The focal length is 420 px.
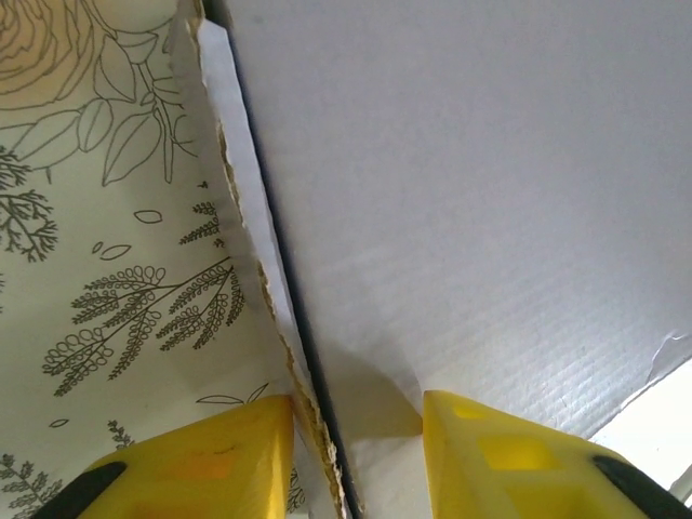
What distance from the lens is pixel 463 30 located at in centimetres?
11.9

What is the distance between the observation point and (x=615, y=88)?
0.155 meters

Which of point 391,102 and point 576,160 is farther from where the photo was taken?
point 576,160

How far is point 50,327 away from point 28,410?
0.018 meters

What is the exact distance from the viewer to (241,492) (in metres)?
0.058

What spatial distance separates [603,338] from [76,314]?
174 millimetres

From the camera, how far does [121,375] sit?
0.096 metres

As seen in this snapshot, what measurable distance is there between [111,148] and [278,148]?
0.113 feet

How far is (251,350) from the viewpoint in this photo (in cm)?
10.9

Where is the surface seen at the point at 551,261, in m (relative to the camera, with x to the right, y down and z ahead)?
(0.069, 0.000, 0.143)

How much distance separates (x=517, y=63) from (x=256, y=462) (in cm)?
13.1

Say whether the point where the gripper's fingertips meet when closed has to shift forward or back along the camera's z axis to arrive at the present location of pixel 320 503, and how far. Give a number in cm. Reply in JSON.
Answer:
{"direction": "forward", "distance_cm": 2.3}

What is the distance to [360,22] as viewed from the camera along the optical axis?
10.3cm

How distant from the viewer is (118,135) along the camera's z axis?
87 mm

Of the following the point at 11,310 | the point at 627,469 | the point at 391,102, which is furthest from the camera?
the point at 391,102

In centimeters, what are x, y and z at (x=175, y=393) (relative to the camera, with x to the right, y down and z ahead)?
(-4.2, 3.2, 10.2)

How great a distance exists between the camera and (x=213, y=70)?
0.087m

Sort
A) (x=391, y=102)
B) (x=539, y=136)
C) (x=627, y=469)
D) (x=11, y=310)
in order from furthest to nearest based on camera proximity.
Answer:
(x=539, y=136) → (x=391, y=102) → (x=11, y=310) → (x=627, y=469)

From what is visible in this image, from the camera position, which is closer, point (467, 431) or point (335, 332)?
point (467, 431)

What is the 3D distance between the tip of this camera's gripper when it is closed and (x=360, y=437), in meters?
0.015

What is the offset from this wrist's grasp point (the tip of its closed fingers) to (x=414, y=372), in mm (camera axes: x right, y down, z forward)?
(16, -4, 19)

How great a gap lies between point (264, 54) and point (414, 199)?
0.051m

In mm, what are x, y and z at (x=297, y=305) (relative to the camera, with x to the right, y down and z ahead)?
(-12, 11, 100)

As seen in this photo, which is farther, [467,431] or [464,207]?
[464,207]

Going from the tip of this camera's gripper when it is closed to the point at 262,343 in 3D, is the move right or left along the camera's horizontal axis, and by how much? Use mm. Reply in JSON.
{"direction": "left", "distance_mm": 24}

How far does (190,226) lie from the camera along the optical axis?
0.097 metres

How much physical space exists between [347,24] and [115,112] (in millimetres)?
57
